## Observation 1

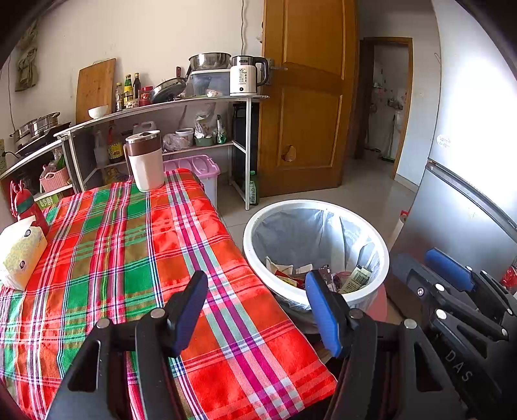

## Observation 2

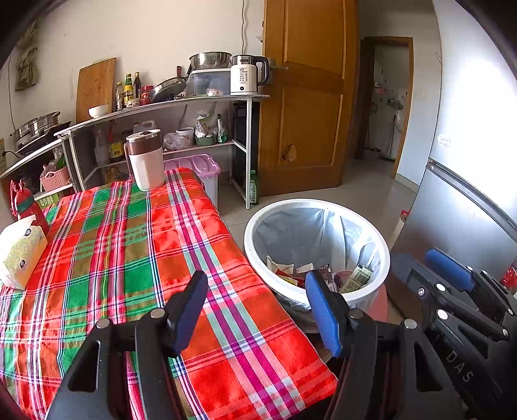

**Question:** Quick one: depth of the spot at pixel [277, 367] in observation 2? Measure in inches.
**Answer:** 5.9 inches.

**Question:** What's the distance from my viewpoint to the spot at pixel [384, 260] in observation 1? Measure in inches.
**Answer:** 10.1 inches.

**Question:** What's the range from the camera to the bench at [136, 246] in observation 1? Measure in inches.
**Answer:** 10.7 inches.

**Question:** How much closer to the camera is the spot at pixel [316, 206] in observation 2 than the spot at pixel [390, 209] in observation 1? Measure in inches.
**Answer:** 41.2 inches.

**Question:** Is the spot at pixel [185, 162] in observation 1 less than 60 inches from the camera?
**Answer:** Yes.

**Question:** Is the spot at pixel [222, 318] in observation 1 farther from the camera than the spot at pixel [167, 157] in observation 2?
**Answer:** No.

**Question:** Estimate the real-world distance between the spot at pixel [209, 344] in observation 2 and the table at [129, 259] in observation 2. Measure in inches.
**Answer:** 6.9 inches.

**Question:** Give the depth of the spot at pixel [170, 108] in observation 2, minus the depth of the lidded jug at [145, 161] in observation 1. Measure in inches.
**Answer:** 28.9 inches.

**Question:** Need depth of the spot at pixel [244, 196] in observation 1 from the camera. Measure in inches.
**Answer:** 53.2 inches.

